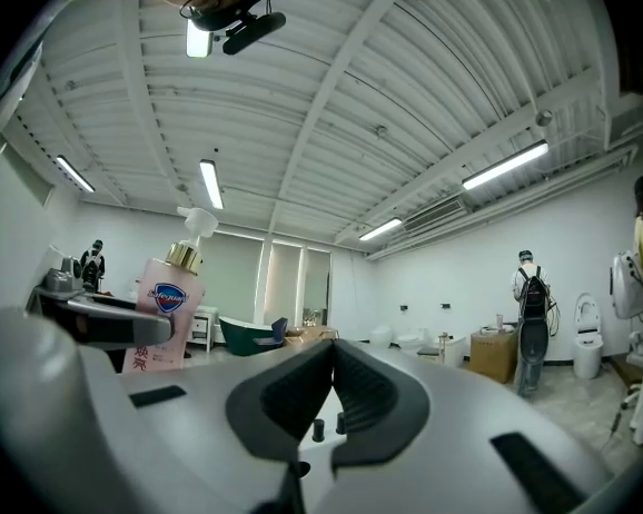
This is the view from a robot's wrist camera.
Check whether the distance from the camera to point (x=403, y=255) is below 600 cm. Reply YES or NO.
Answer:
YES
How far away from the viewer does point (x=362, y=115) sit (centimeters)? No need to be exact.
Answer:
~147 cm
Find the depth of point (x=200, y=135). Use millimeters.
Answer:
~1684 mm
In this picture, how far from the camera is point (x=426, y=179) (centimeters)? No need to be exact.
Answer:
~202 cm
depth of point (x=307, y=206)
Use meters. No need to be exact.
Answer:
~3.07 m
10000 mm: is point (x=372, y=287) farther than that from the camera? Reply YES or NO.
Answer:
NO
